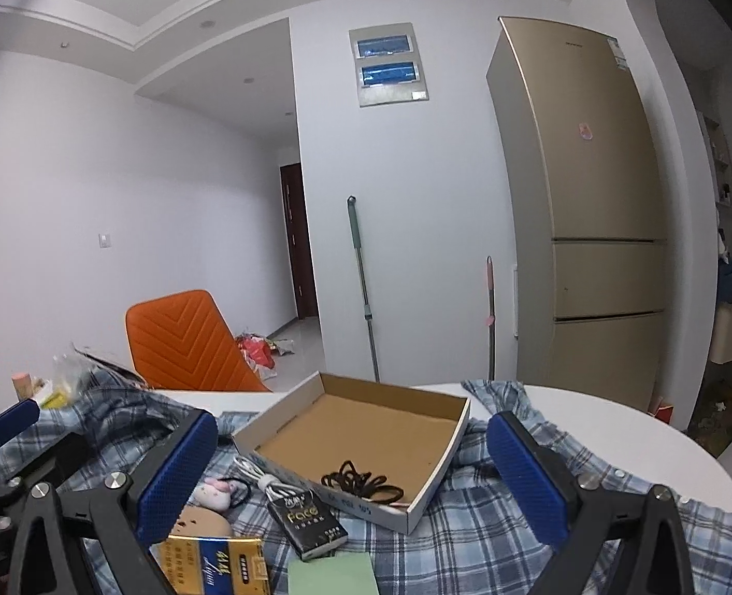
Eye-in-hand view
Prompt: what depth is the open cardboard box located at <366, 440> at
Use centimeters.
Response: Approx. 37.1 centimeters

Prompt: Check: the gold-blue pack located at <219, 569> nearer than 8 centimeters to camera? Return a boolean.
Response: False

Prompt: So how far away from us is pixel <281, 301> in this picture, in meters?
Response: Approx. 4.003 meters

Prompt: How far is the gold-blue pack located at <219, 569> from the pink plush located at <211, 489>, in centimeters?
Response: Approx. 12.0 centimeters

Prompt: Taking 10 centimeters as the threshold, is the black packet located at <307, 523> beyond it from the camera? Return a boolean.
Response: True

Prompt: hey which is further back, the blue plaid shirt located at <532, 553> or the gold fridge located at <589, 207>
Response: The gold fridge

